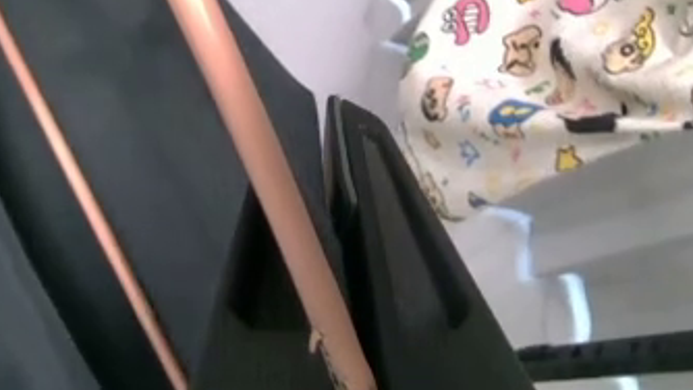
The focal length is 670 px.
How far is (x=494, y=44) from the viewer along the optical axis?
64.4 centimetres

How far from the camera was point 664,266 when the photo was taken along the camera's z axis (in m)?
1.412

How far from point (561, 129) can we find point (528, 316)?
1.104 metres

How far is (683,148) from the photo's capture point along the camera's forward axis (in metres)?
1.256

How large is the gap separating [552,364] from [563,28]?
0.415 m

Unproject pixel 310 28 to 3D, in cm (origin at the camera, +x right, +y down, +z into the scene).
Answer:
(-8.2, -36.7, 144.9)

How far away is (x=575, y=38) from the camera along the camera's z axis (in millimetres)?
524

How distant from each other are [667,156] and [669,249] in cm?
19.9

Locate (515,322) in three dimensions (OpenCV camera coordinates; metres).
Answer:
(0.353, 0.268, 1.507)

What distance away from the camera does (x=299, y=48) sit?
141.6 centimetres

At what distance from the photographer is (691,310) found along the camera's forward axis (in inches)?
55.77

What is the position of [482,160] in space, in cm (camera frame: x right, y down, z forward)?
(11.3, -3.1, 58.9)

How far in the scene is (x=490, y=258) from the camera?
1519 mm

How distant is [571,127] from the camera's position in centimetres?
49.4

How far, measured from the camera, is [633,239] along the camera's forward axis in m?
1.408

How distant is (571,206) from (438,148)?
937 mm
